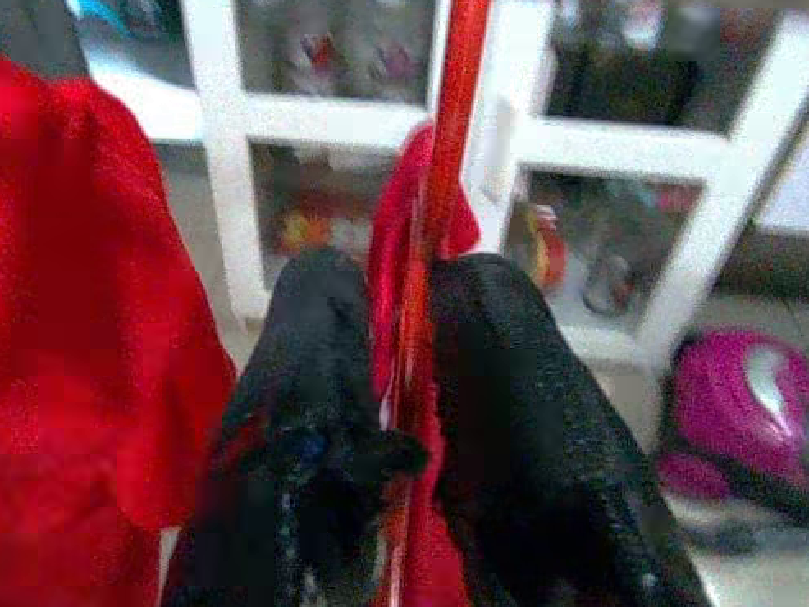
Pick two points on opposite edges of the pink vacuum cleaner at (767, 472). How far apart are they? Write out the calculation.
True size ≈ 26.6 cm
Edges: (767, 337), (767, 548)
Size in the image = 548 - 337 = 211 px
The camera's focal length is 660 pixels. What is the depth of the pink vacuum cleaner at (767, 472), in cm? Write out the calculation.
Depth = focal length * true size / size in the image = 660 * 26.6 / 211 = 83.2 cm
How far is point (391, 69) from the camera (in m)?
0.810
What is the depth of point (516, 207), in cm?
90.3
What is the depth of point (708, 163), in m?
0.753
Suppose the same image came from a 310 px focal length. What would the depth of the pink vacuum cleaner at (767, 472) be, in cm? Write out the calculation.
Depth = focal length * true size / size in the image = 310 * 26.6 / 211 = 39.1 cm
